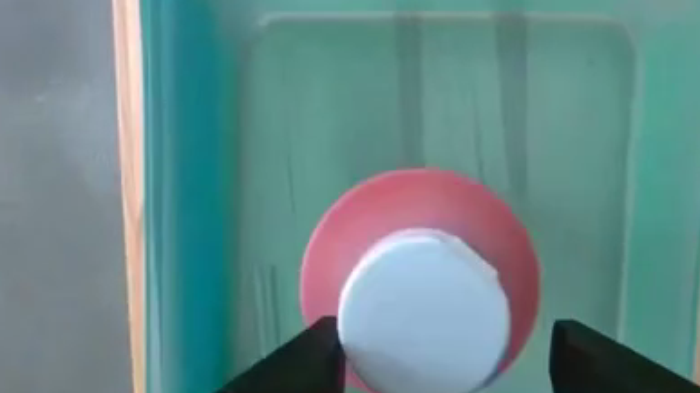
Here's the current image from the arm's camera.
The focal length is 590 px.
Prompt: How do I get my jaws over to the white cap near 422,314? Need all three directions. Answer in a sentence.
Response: For the tool tip to get to the white cap near 422,314, move it 0.007 meters to the left, 0.015 meters up and 0.012 meters back.

